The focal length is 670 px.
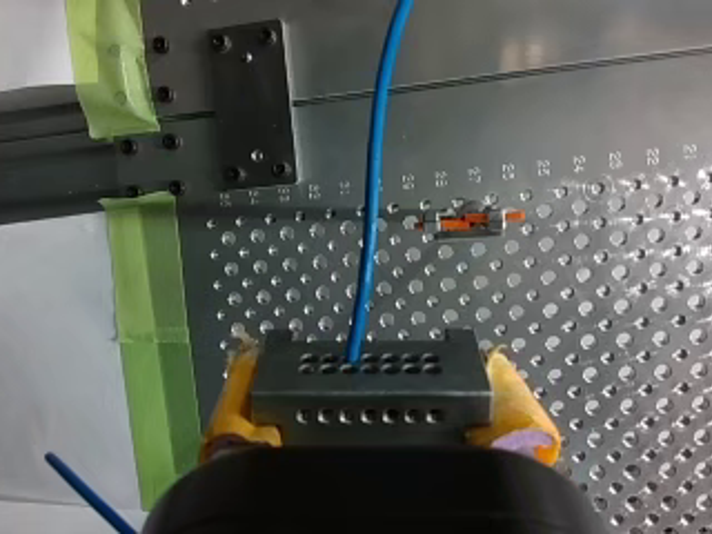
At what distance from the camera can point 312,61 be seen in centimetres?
41.7

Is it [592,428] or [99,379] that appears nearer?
[592,428]

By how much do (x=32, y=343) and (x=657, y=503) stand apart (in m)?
0.424

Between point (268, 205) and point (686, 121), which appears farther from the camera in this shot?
point (268, 205)

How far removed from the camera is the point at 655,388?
0.394 m

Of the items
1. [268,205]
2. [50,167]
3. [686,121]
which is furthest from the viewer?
[50,167]

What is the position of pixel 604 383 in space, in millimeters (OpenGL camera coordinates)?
(148, -70, -399)

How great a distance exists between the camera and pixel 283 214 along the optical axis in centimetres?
42.8

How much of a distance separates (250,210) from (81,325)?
5.78 inches

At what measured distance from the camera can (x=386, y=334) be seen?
1.379 feet

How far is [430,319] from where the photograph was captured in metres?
0.415

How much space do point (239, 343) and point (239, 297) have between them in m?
0.031

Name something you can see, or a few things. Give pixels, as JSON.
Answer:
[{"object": "orange-levered clip", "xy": [468, 219]}, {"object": "blue cable", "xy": [374, 201]}, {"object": "grey connector block", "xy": [370, 386]}]

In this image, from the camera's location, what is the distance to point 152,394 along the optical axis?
45.5 centimetres

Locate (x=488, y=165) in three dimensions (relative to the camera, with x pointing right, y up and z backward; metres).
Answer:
(0.079, 0.060, -0.402)

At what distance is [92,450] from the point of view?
1.536ft

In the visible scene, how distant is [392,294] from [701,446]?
0.664 feet

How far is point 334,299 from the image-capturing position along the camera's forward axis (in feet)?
1.397
